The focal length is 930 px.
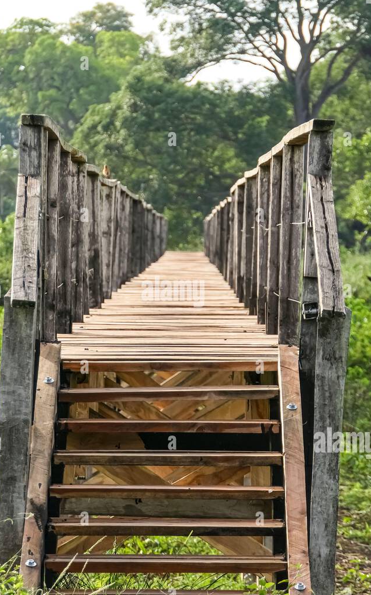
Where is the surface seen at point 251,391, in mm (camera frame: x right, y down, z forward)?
(406, 579, 5697)

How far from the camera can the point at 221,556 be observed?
510 centimetres

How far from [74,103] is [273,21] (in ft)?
53.4

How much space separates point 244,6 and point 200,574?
30634 mm

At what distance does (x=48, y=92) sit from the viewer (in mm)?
49232

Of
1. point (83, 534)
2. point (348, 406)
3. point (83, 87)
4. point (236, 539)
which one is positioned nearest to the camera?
point (83, 534)

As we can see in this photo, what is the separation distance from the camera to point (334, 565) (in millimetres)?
5306

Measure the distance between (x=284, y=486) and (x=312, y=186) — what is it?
1782 millimetres

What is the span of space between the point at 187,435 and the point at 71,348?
976mm

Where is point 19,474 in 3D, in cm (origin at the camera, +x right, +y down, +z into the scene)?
(-93, 99, 516)

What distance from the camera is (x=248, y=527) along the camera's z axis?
5188mm

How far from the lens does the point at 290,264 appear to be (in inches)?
264

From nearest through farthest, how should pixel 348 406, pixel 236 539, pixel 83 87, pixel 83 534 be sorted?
pixel 83 534, pixel 236 539, pixel 348 406, pixel 83 87

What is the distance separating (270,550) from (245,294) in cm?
347

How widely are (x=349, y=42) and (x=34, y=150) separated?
33.1m

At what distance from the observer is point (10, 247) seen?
945 inches

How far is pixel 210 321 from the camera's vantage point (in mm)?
8634

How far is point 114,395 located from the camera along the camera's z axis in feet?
18.5

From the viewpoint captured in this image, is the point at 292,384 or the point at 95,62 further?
the point at 95,62

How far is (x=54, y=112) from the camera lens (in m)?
49.3

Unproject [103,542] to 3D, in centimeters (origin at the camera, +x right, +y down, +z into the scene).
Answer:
(-54, 162, 608)

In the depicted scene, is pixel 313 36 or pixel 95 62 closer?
pixel 313 36

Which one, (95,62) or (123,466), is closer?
(123,466)
